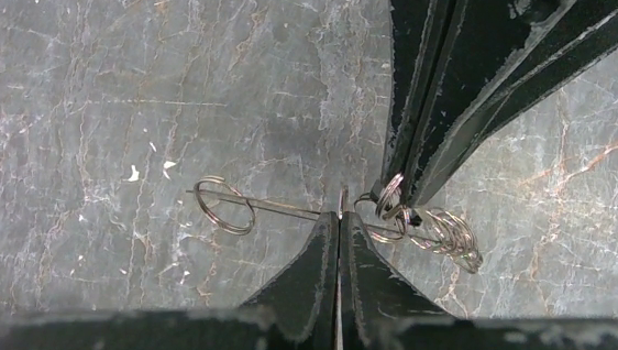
Measured from the camera, the spot at (x=20, y=12) sits behind the spot at (x=230, y=276) by 5 cm.
Measured from the camera, the closer of the spot at (x=26, y=15) and the spot at (x=586, y=111) is the spot at (x=586, y=111).
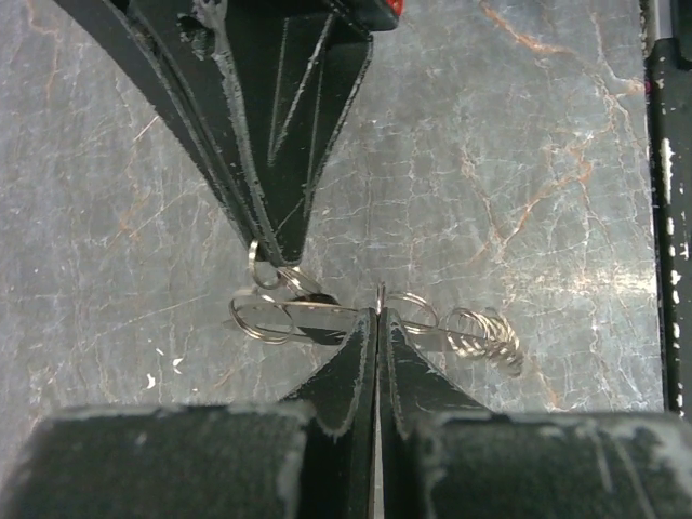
Measured from the camera, the spot at (x=21, y=354) sits behind the spot at (x=429, y=136) by 6 cm.
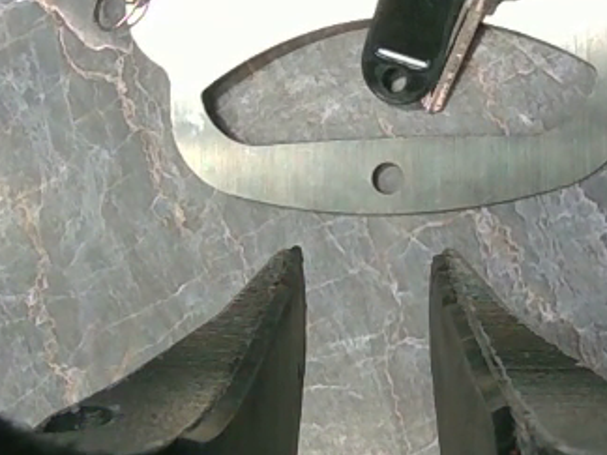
Measured from the camera, the spot at (x=14, y=263) sits behind the spot at (x=210, y=328) by 15 cm.
